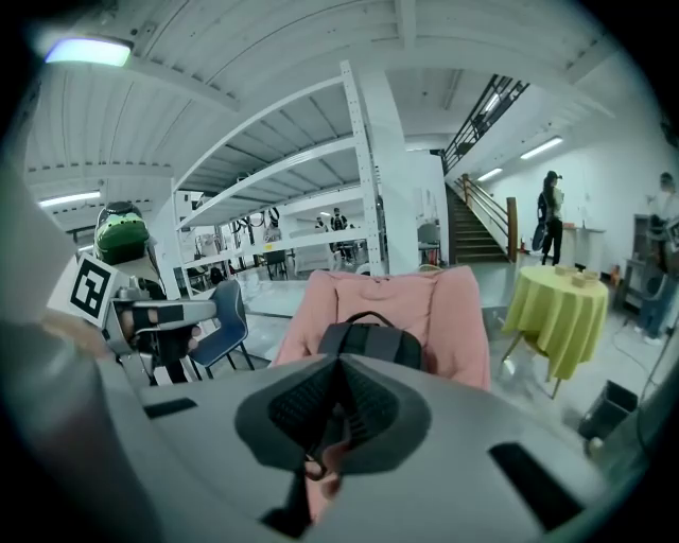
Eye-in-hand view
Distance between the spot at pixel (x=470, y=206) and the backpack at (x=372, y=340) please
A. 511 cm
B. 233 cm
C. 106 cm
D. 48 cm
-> A
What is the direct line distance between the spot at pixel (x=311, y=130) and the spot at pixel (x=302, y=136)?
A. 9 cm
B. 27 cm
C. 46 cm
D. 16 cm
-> A
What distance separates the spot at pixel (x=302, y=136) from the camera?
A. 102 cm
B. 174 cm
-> A
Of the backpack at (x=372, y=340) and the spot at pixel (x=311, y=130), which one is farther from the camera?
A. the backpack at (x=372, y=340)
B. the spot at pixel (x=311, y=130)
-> B
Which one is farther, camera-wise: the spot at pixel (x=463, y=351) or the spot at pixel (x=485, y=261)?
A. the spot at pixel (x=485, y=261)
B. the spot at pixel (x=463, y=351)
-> A
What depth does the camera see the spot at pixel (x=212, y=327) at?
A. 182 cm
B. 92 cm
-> A
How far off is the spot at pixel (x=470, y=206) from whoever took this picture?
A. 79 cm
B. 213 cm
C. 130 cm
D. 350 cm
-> D
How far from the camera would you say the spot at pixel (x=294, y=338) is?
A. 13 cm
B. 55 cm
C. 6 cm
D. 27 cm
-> B
